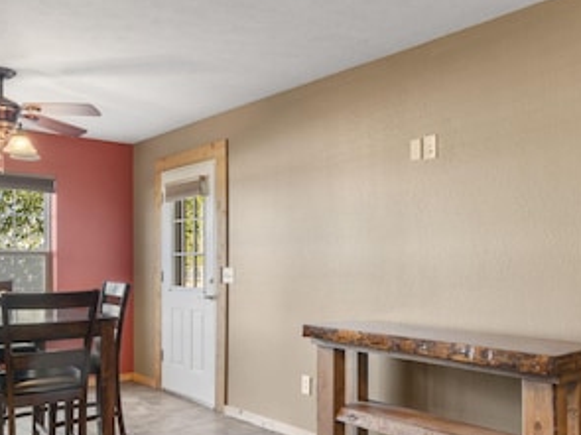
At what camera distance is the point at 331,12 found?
2995 mm

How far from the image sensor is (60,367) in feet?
9.87

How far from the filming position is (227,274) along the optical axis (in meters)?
4.71

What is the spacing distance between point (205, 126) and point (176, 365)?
2163 mm

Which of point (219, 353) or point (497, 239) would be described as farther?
point (219, 353)

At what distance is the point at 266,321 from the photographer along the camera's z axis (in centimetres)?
433

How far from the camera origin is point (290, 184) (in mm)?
4216

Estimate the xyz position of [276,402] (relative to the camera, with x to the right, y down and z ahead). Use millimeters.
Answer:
(-101, 1344, 4155)

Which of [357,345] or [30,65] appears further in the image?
[30,65]

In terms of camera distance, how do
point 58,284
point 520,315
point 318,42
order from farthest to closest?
point 58,284 → point 318,42 → point 520,315

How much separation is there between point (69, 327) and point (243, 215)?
1904 mm

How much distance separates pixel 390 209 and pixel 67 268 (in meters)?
3.51

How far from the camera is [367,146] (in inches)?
145

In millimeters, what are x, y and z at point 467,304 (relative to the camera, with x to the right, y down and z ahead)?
(935, 464, 3072)

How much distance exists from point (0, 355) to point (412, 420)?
8.87ft

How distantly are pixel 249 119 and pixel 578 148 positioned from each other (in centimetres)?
256

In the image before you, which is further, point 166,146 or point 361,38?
point 166,146

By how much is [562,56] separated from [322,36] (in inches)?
48.5

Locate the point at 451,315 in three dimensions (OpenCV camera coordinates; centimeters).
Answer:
(87, 54, 315)

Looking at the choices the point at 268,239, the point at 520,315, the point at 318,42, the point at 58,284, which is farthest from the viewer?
the point at 58,284

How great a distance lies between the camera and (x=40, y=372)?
313cm

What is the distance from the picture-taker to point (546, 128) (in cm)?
281

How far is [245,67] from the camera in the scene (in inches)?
150
